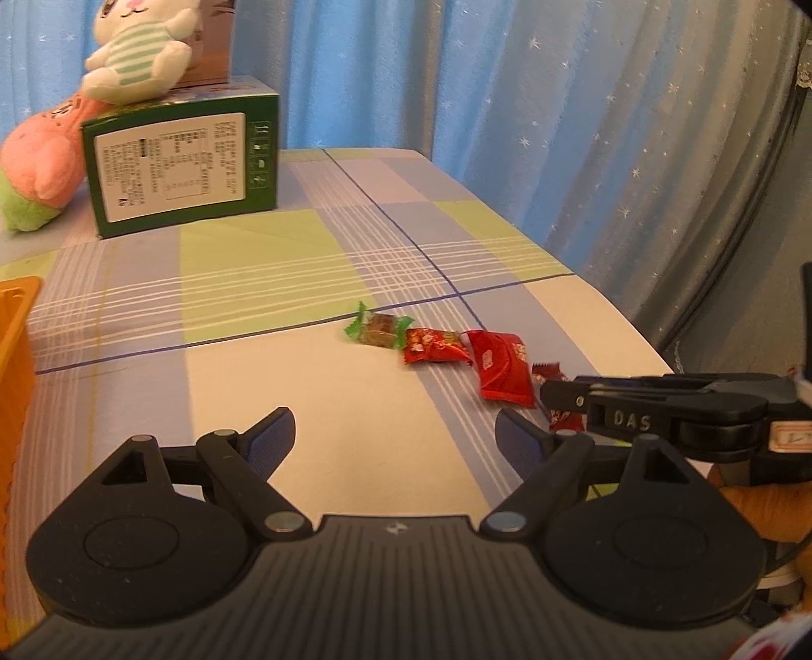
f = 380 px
Counting items across the picture from one side, which side, left or right, should you count from for the soft white rabbit toy at [142, 60] to be counted before the small red packet at [500, 356]?
=> Left.
If this image were projected onto a thin screen and watched from in front of the screen, would the small red packet at [500, 356] appear to the right or left of the soft white rabbit toy at [142, 60]?
=> Right.
Zoomed in at the top of this image and scrolling down, which of the small red packet at [500, 356] or the soft white rabbit toy at [142, 60] comes into view first?
=> The soft white rabbit toy.
If pixels are streamed from the bottom row upward, does the soft white rabbit toy at [142, 60] arrive after the small red packet at [500, 356]?
=> Yes.
